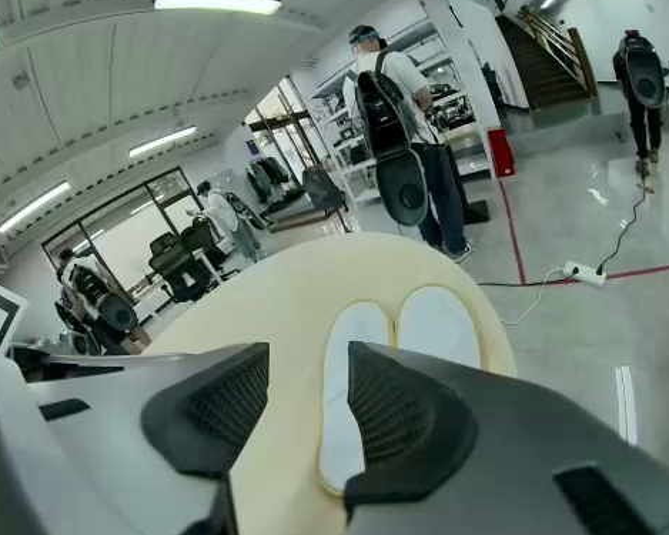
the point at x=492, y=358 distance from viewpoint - 0.227m
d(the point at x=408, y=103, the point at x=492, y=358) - 1.257m
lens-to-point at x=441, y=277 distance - 0.367m
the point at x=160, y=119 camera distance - 2.136m
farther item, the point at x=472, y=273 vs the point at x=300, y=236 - the point at x=300, y=236
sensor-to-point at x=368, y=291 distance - 0.435m
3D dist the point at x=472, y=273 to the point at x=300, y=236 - 2.826m
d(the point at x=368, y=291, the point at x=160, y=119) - 3.862m
